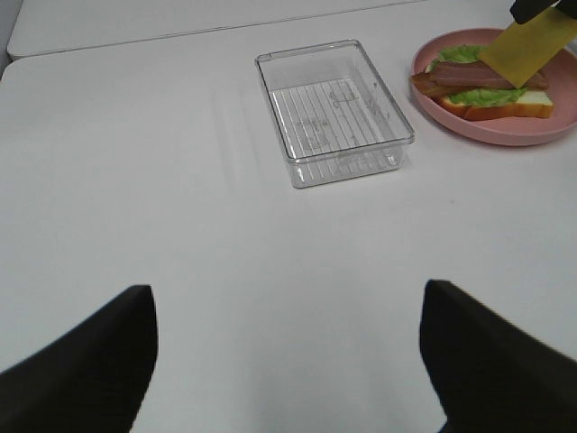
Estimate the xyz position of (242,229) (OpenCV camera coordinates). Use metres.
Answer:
(-0.044, 0.033, 0.439)

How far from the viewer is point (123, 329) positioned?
0.321 ft

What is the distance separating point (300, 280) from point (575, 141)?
14.05 inches

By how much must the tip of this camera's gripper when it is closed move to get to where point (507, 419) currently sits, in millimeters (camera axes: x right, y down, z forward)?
(39, 8, -41)

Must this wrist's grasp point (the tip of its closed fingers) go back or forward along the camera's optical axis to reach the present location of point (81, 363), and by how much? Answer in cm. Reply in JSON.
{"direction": "back", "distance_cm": 4.0}

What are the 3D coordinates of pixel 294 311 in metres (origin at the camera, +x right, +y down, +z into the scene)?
(0.006, 0.098, 0.381)

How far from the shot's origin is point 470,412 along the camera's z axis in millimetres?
95

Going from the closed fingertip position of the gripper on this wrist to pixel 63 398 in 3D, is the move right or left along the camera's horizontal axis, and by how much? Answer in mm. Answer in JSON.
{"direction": "left", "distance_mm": 36}

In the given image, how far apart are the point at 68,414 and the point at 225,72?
0.575 metres

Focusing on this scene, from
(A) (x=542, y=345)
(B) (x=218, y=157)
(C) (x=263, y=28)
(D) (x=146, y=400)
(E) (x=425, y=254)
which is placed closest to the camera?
(A) (x=542, y=345)

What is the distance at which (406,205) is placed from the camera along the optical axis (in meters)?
0.453

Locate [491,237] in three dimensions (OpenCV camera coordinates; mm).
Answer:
(194, 39, 425)

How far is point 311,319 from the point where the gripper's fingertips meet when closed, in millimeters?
265

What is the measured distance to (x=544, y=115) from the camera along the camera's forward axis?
52.1 centimetres

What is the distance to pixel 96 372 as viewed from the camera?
86 millimetres

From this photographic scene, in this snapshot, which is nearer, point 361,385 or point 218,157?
point 361,385

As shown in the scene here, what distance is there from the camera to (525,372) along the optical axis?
2.96 inches

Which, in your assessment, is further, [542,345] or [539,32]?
[539,32]

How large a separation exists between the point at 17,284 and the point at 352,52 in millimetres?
444

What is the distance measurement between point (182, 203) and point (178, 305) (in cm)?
11.6

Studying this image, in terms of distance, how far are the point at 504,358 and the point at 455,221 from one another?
1.244ft

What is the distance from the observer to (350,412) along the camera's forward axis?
328 millimetres

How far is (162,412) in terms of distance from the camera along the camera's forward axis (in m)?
0.332

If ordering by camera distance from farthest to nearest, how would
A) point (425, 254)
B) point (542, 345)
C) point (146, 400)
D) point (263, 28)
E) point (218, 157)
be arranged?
point (263, 28) → point (218, 157) → point (425, 254) → point (146, 400) → point (542, 345)

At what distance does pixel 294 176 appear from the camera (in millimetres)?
465

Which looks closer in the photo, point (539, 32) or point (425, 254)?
point (425, 254)

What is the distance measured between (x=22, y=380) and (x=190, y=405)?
291mm
